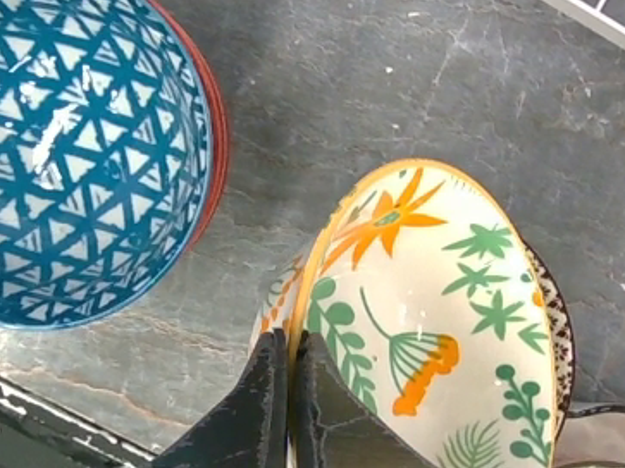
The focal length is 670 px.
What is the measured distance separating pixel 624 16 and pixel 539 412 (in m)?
0.212

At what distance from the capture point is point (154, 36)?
0.702ft

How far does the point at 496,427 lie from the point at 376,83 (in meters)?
0.175

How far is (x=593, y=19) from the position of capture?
0.272 m

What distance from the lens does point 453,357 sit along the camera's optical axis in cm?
20.7

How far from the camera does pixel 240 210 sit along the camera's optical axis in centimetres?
31.9

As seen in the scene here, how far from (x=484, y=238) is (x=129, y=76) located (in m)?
0.138

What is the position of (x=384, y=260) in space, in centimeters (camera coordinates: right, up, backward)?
(2.1, -0.8, -19.7)

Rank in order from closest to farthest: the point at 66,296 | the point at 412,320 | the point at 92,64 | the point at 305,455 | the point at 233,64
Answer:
the point at 305,455 → the point at 412,320 → the point at 66,296 → the point at 92,64 → the point at 233,64

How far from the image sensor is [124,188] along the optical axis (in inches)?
10.06

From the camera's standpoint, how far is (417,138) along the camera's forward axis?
0.323 metres

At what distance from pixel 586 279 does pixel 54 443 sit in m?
0.276

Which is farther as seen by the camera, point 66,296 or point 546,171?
point 546,171

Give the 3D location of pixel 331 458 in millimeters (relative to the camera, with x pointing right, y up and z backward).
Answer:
(2, -27, -80)

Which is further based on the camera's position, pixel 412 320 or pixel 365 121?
pixel 365 121

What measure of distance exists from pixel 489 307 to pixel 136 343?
0.181 meters

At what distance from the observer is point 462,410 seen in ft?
0.674

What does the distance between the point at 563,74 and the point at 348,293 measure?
7.76 inches

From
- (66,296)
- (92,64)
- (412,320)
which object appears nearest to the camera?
(412,320)

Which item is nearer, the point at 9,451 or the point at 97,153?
the point at 97,153

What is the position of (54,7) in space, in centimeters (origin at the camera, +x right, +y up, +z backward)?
(-8.6, 7.5, -22.8)

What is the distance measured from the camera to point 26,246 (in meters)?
0.248

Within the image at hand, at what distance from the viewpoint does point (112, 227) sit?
0.830 ft
